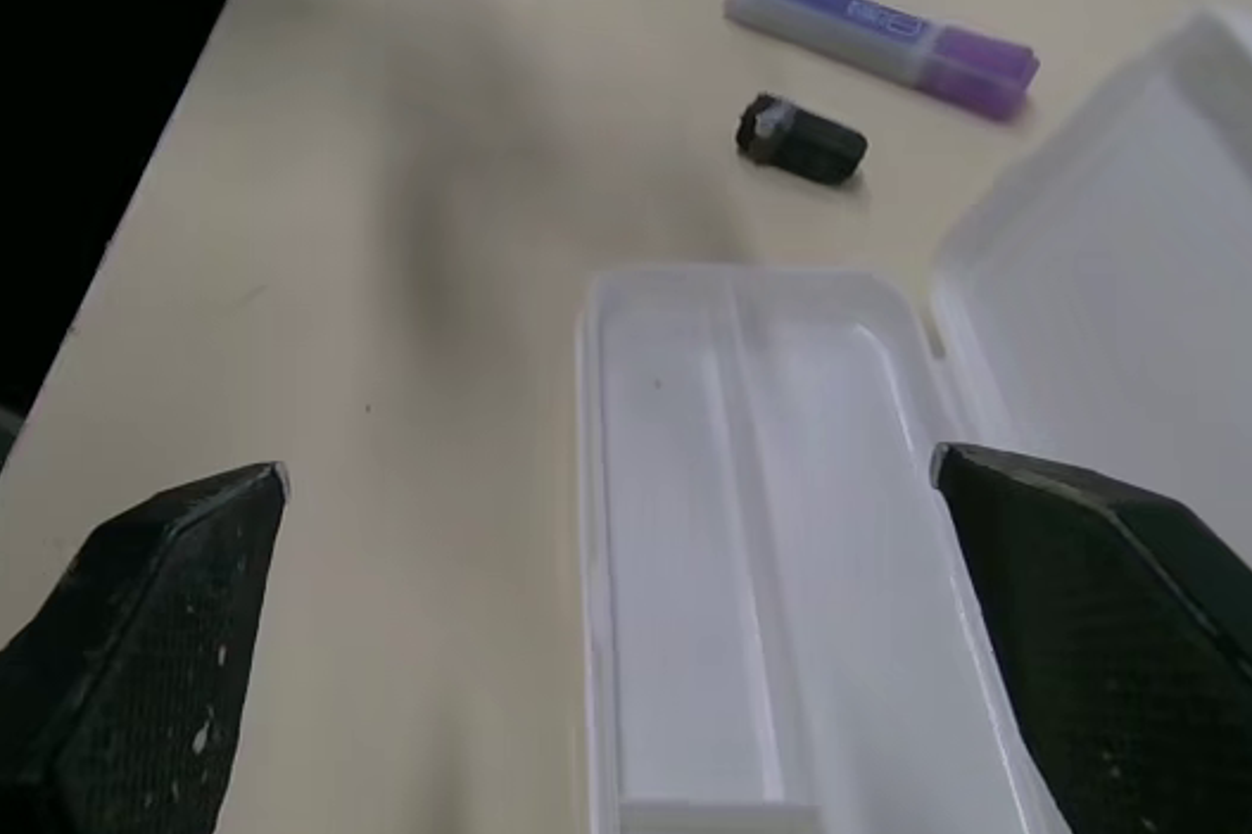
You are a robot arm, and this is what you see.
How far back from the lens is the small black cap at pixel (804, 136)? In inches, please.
11.3in

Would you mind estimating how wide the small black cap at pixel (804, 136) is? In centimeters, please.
1.8cm

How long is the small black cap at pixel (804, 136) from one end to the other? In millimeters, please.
38mm

